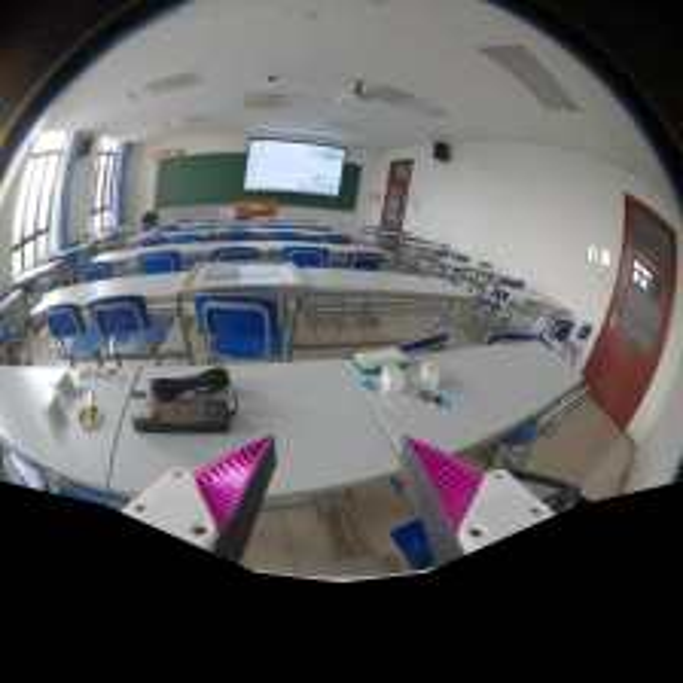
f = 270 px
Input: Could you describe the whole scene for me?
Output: This is an empty classroom with rows of long, pale tables and chairs facing a board and a lit screen at the front. Tall windows let in light on the left, and there are reddish-brown doors on the right. In the foreground, two gripper fingers with pink ridged insides reach toward a table holding a few small items.
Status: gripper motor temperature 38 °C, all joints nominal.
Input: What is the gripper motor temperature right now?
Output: It's 38 °C.
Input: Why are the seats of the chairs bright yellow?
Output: They aren't yellow; they're blue.
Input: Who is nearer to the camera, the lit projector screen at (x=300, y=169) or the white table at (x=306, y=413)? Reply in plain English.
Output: I'd say the white table.
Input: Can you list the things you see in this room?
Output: I can see long pale tables, chairs, a chalkboard, a lit screen, windows, doors, a power strip with a coiled cable, and some small items on the nearest table.
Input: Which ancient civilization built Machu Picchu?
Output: Machu Picchu was built by the Inca in the 15th century.
